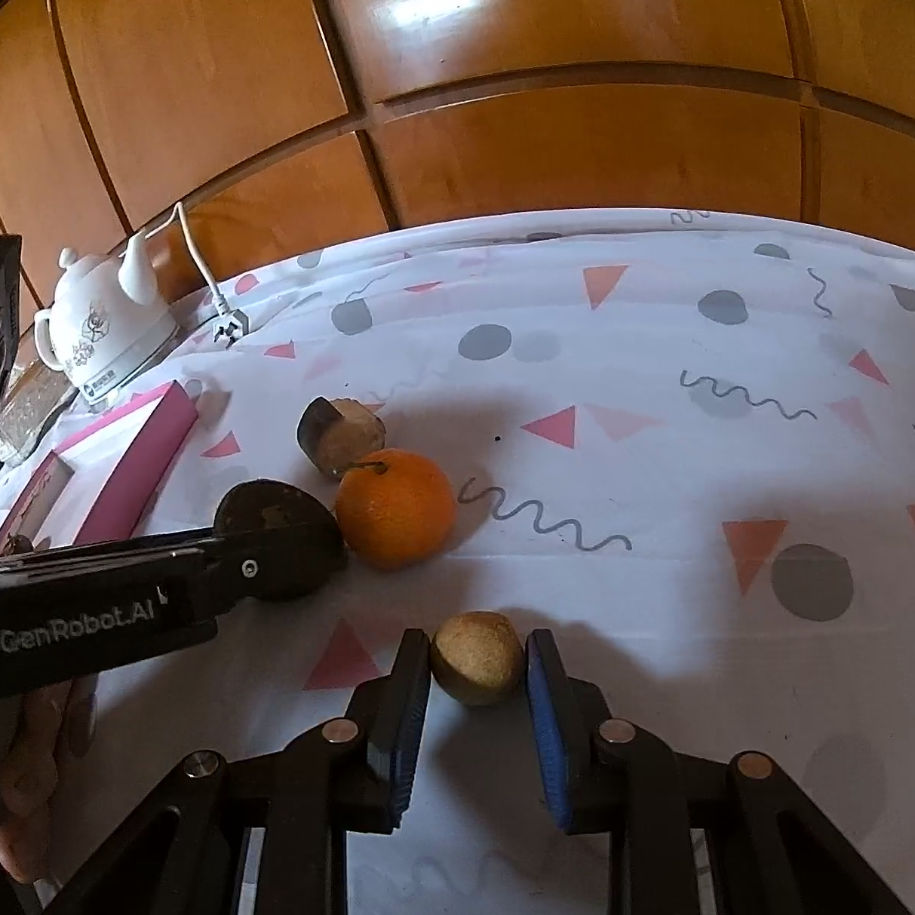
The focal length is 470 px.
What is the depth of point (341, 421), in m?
0.178
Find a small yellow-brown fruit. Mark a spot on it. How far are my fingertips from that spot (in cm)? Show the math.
Where the fingertips would meet: pixel (479, 645), depth ≈ 12.9 cm
Small yellow-brown fruit: pixel (476, 653), depth ≈ 10.9 cm
Ahead = object depth − fingertip depth = 10.9 − 12.9 = -2.0 cm
Right of the fingertips ≈ -0.1 cm
Down from the fingertips ≈ -0.3 cm
Straight-line distance = √(ahead² + right² + down²) = √((-2.0)² + (-0.1)² + (-0.3)²) = 2.0 cm
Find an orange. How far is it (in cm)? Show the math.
Pixel: (396, 504)
Edges: (372, 453), (419, 561)
Size in the image = √((419 − 372)² + (561 − 453)²) = 118 px
True size ≈ 3.9 cm
Depth = focal length × true size ÷ size in the image = 470 × 3.9 ÷ 118 = 15.5 cm
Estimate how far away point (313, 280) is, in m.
0.395
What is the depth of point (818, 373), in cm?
18.1
